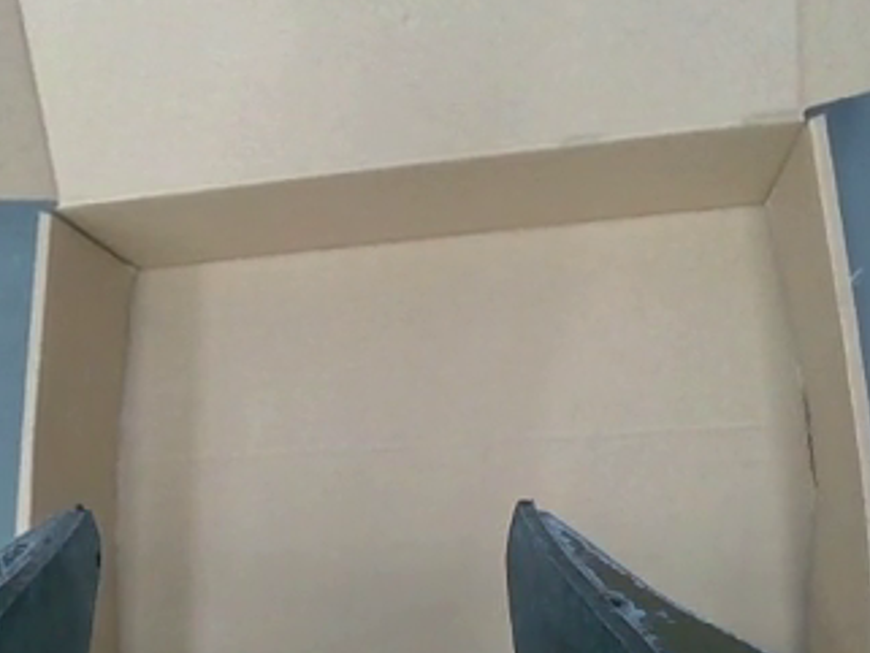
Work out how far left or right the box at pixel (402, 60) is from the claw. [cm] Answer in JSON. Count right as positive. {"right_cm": 2.8}
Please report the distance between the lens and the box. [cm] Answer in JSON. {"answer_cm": 33.9}
